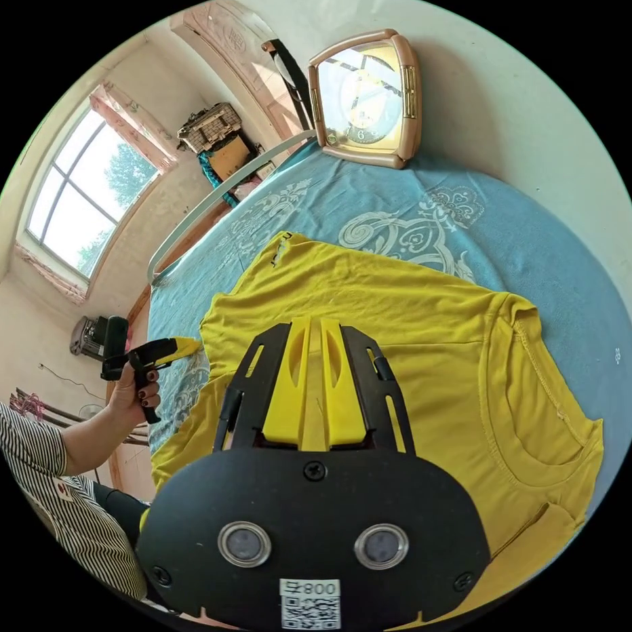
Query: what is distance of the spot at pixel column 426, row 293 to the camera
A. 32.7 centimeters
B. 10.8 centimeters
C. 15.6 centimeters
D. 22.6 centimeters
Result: D.
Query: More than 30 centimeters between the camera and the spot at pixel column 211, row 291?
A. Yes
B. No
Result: A.
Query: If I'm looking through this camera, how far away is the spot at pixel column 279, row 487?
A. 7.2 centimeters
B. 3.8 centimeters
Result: B.
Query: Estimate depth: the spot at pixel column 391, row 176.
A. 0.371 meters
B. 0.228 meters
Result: A.
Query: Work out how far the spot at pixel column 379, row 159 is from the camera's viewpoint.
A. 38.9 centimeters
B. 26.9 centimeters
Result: A.
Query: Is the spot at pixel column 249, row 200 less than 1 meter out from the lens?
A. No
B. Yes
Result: B.
